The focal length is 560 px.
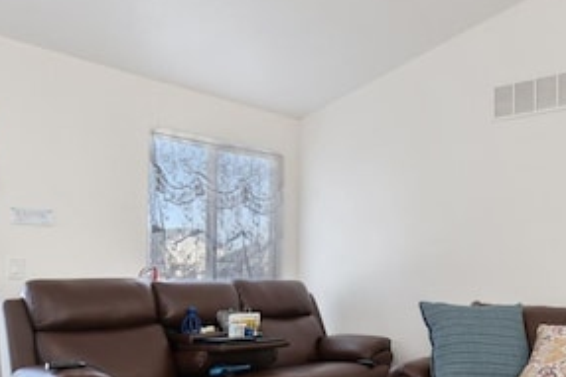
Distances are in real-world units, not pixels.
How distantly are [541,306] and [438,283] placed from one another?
1016 millimetres

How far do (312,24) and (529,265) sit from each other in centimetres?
208

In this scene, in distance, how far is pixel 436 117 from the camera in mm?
4032

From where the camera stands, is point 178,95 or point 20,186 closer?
point 20,186

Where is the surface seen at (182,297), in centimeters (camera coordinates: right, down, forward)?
(-62, 72, 384)

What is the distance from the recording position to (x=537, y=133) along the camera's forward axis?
11.1 ft

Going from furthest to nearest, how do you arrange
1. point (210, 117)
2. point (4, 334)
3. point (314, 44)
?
1. point (210, 117)
2. point (314, 44)
3. point (4, 334)

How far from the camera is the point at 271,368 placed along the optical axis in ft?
12.2

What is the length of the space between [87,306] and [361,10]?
2.42 m

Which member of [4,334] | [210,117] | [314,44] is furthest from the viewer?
[210,117]

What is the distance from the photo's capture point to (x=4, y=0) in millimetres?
3592

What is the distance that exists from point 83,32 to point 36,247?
1.34 metres

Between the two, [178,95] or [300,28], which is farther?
[178,95]

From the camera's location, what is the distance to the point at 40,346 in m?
3.37

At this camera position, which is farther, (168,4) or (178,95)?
(178,95)

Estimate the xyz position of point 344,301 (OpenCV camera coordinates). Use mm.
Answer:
(518, 941, 4633)

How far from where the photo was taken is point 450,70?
13.1 feet

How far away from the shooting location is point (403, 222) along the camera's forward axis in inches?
164

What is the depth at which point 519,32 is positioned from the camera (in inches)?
140

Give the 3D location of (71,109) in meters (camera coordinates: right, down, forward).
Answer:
(-1.29, -0.47, 4.15)

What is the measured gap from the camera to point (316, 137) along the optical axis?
5.08 metres

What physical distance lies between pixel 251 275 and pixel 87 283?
1527mm

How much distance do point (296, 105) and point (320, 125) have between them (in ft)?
0.83
